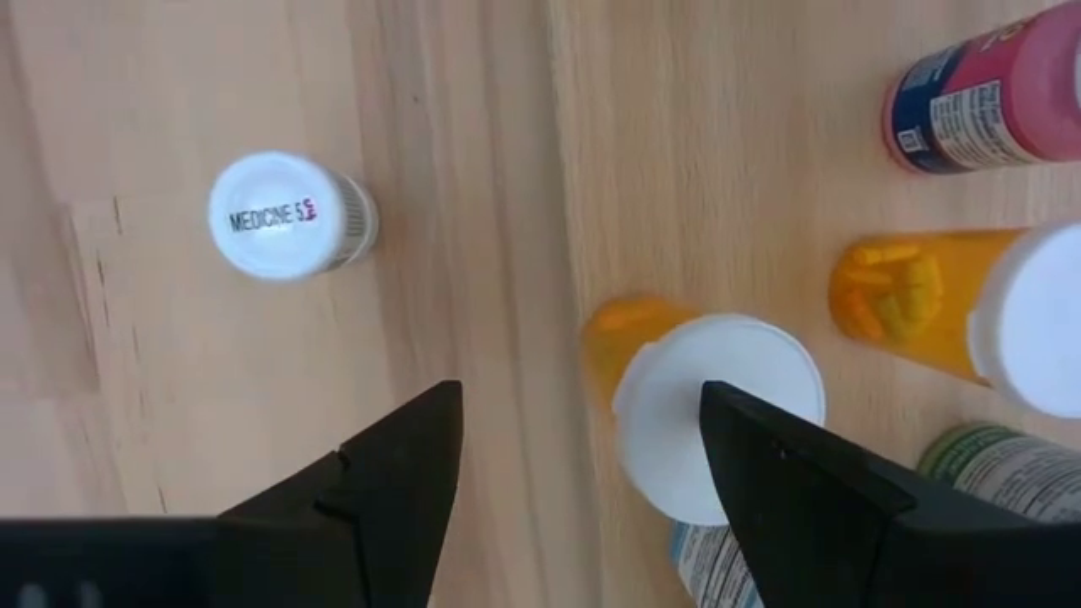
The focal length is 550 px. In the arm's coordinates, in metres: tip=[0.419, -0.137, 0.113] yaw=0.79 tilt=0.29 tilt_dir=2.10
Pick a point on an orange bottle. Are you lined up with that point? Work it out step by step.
Orange bottle: at (674, 419)
Going straight down, the gripper lands at: (542, 329)
Gap right in the image ≈ 0.017 m
Gap up in the image ≈ -0.004 m
Image right, in the arm's axes = (cos(yaw), sin(yaw)) = (cos(0.79), sin(0.79)) = (0.704, 0.710)
Image up, in the arm's axes = (-sin(yaw), cos(yaw)) = (-0.710, 0.704)
Move = gap right * image right + gap up * image up = 0.017 * (0.704, 0.710) + (-0.004) * (-0.710, 0.704) = (0.015, 0.009) m
Goal = tip + move = (0.419, -0.137) + (0.015, 0.009) = (0.434, -0.128) m
Distance to move = sqrt(0.015^2 + 0.009^2) = 0.017 m
Lined up (within 0.02 m)? 0.017 < 0.02, so yes
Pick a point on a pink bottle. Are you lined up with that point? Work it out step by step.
Pink bottle: at (978, 93)
Going straight down, the gripper lands at: (542, 329)
Gap right in the image ≈ 0.106 m
Gap up in the image ≈ 0.072 m
Image right, in the arm's axes = (cos(yaw), sin(yaw)) = (cos(0.79), sin(0.79)) = (0.704, 0.710)
Image up, in the arm's axes = (-sin(yaw), cos(yaw)) = (-0.710, 0.704)
Move = gap right * image right + gap up * image up = 0.106 * (0.704, 0.710) + 0.072 * (-0.710, 0.704) = (0.024, 0.126) m
Goal = tip + move = (0.419, -0.137) + (0.024, 0.126) = (0.443, -0.011) m
Distance to move = sqrt(0.024^2 + 0.126^2) = 0.128 m
Lined up (within 0.02 m)? 0.128 >= 0.02, so no
